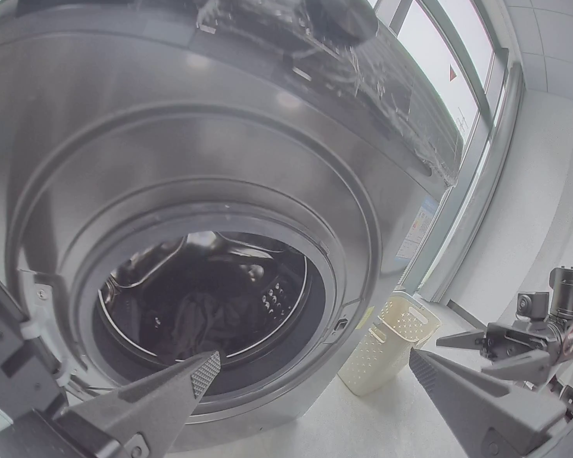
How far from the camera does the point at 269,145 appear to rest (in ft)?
0.47

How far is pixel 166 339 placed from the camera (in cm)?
27.6

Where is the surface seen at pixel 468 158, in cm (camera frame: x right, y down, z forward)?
(161.8, -69.9, 136.1)

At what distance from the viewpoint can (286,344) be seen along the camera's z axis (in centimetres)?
31.6

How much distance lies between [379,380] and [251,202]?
0.80m

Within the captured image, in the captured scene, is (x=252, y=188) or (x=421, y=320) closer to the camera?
(x=252, y=188)

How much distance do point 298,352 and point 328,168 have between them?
0.28 meters

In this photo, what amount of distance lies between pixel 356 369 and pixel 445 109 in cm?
79.0

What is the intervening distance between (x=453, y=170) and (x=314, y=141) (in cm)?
24.8

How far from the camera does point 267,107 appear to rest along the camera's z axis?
12.8 cm

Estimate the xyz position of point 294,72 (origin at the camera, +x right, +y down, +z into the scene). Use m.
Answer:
(0.003, -0.106, 0.120)

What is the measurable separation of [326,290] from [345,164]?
153 millimetres

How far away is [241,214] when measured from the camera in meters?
0.16

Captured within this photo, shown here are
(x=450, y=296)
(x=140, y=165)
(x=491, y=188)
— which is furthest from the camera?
(x=450, y=296)

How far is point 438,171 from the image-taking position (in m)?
0.23

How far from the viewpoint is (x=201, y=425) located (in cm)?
26.2

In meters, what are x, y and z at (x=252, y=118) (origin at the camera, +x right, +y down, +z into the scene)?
(-0.024, -0.075, 0.129)

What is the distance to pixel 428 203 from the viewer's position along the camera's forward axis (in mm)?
258

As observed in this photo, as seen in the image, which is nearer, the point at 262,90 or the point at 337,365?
the point at 262,90

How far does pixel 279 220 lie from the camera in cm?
17.7

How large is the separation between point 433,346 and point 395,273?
126.3 centimetres

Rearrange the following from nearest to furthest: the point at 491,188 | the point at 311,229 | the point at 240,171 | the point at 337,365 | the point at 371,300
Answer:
the point at 240,171, the point at 311,229, the point at 371,300, the point at 337,365, the point at 491,188

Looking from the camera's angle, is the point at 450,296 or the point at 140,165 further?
the point at 450,296
